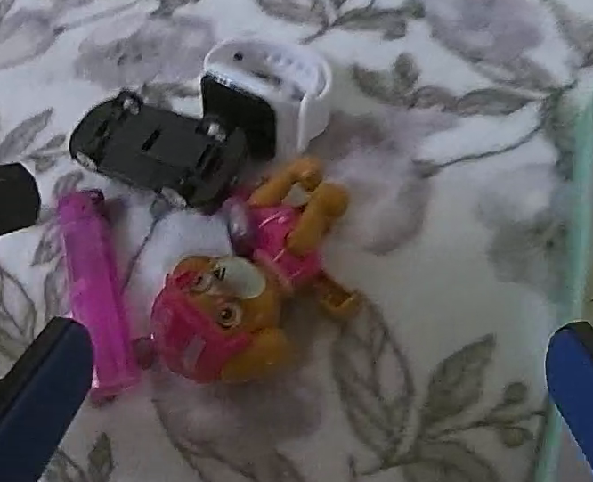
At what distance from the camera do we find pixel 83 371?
10.7 centimetres

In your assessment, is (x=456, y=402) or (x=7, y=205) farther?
(x=456, y=402)

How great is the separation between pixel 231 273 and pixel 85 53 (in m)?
0.17

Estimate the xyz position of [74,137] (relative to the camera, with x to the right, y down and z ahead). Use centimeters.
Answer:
(-9.0, -4.0, 20.7)

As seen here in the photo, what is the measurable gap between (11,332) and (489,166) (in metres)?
0.20

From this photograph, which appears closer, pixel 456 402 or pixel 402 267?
pixel 456 402

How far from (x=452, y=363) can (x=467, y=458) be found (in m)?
0.03

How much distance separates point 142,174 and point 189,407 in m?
0.08

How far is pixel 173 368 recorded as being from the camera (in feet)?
0.53

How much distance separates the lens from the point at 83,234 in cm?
19.7

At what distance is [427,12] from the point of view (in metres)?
0.25

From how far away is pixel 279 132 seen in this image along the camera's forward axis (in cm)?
20.1

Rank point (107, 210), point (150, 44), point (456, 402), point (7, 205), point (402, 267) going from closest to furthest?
1. point (7, 205)
2. point (456, 402)
3. point (402, 267)
4. point (107, 210)
5. point (150, 44)

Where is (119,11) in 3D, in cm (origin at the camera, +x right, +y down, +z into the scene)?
(-9.8, -12.3, 27.0)

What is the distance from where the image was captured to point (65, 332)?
0.10m

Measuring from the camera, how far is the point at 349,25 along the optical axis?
0.809 feet

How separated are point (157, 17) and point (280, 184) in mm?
141

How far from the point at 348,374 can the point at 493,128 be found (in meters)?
0.12

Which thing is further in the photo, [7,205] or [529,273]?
[529,273]

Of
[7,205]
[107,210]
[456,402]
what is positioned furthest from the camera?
[107,210]

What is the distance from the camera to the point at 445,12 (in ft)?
0.80

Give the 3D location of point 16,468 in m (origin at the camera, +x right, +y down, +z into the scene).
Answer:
(-0.047, 0.040, 0.078)

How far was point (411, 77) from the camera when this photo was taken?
22.8cm
